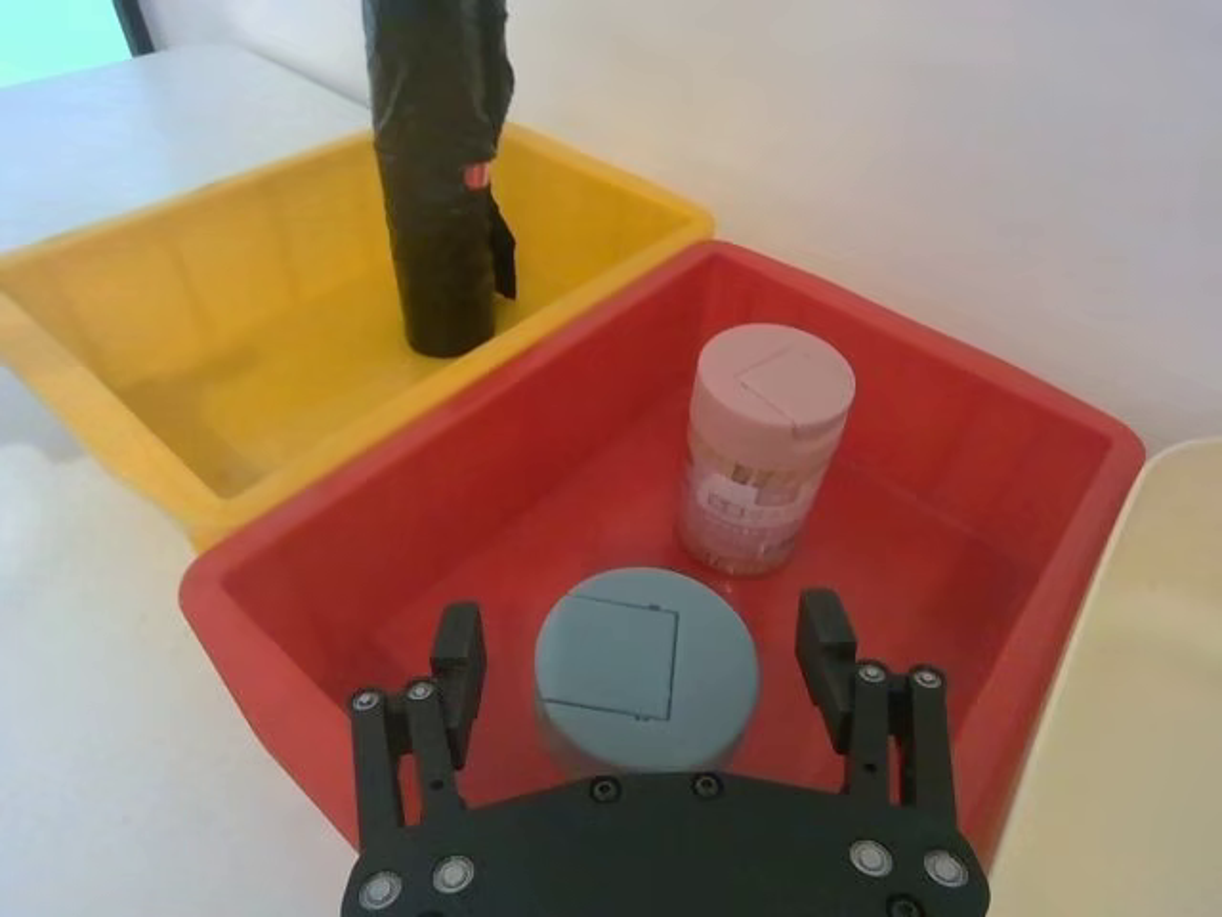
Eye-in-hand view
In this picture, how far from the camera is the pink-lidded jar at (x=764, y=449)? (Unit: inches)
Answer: Approximately 8.9 inches.
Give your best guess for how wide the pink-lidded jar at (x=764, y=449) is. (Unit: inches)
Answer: Approximately 1.8 inches.
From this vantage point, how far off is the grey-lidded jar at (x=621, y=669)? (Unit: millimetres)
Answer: Approximately 160 millimetres.
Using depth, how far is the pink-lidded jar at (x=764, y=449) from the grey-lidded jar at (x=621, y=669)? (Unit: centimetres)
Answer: Approximately 9.3 centimetres.
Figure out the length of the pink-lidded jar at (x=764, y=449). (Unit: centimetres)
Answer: Approximately 8.8 centimetres.
